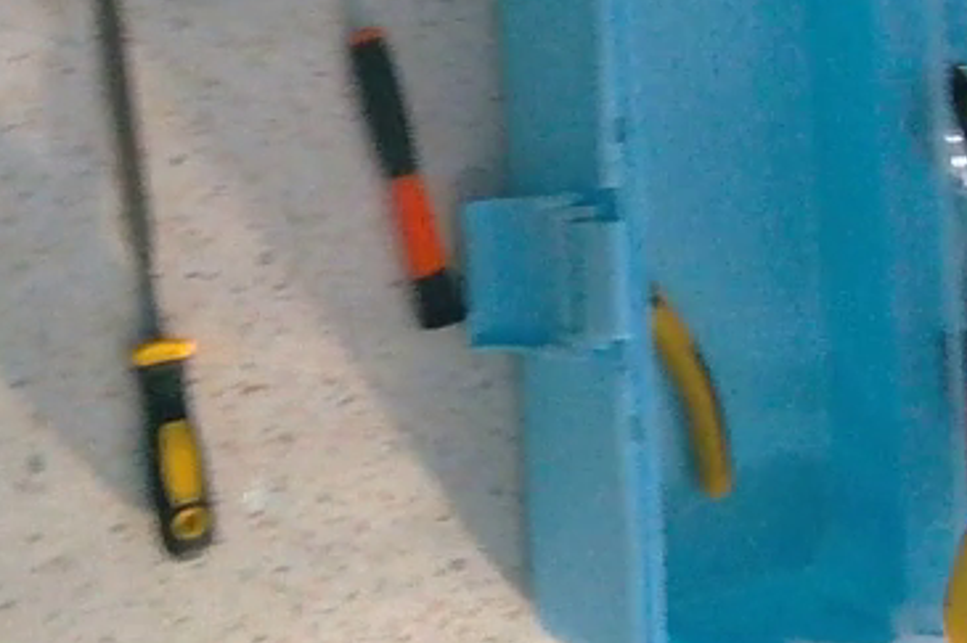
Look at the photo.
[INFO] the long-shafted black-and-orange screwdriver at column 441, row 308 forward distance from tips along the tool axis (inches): 8.0
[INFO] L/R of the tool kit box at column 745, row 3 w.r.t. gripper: right
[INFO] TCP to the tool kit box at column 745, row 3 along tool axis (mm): 317
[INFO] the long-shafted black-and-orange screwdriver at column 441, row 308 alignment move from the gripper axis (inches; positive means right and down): [0.1, 4.1]
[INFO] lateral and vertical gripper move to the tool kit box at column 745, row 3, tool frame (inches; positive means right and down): [4.7, 1.6]
